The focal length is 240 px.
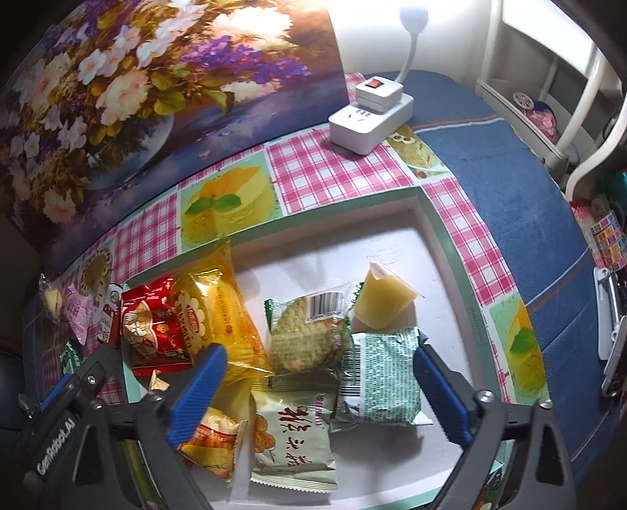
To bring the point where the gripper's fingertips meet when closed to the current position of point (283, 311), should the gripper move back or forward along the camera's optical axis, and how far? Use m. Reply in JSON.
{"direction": "forward", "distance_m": 0.034}

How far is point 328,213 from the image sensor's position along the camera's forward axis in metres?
0.180

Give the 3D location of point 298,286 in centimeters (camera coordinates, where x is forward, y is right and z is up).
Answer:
(18.8, -1.5, -0.8)

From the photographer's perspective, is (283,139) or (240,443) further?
(283,139)

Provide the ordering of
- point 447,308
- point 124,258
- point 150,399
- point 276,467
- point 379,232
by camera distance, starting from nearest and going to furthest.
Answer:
point 150,399 < point 276,467 < point 447,308 < point 379,232 < point 124,258

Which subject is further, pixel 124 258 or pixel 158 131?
pixel 124 258

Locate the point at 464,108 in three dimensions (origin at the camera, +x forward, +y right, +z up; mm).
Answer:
(239, 214, 244)

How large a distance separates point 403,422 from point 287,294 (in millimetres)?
126

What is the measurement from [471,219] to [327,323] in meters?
0.166

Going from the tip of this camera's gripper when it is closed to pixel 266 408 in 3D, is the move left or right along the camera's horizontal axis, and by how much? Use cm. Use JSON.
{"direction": "left", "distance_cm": 3.5}

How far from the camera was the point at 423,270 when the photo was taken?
6.99 inches

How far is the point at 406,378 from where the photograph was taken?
131mm

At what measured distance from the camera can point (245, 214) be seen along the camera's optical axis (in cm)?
22.2

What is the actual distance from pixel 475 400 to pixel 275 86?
0.302 metres

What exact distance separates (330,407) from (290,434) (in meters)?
0.034

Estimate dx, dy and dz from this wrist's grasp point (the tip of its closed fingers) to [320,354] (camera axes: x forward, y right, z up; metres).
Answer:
(0.001, 0.001, -0.008)

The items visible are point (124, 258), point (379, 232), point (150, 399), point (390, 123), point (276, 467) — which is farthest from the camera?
point (124, 258)

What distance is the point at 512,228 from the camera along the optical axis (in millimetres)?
177

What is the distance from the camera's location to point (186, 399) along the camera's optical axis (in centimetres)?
6.8

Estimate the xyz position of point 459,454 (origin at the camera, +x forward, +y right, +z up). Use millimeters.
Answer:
(126, 112, -140)

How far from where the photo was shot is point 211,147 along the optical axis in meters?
0.237

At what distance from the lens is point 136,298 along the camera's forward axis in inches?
6.34

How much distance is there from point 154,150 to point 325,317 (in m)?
0.274

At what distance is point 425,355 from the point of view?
0.093 metres

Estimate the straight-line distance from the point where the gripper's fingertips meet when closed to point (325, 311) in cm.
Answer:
2.2

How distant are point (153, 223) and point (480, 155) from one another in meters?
0.404

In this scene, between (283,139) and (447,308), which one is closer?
(447,308)
